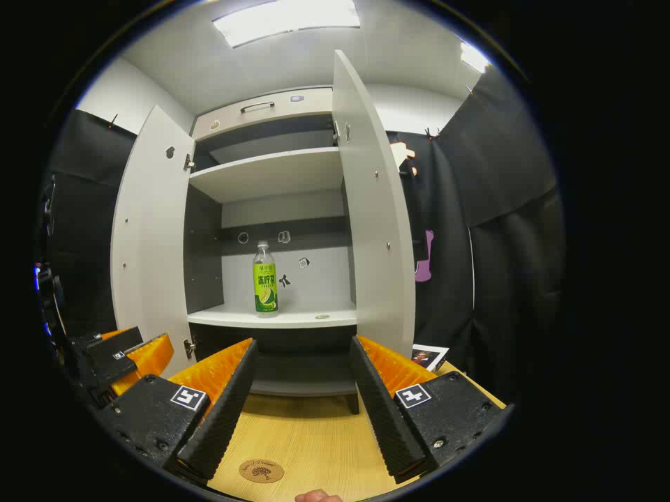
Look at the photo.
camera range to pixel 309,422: 351mm
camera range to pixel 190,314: 456mm
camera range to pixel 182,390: 52mm
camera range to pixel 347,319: 443mm
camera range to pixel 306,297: 722mm
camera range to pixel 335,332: 685mm
